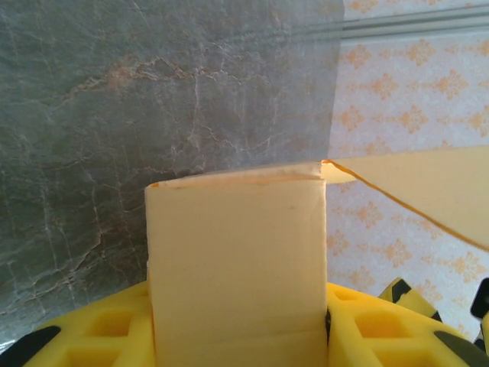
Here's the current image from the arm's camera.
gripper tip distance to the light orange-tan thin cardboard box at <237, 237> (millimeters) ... 38
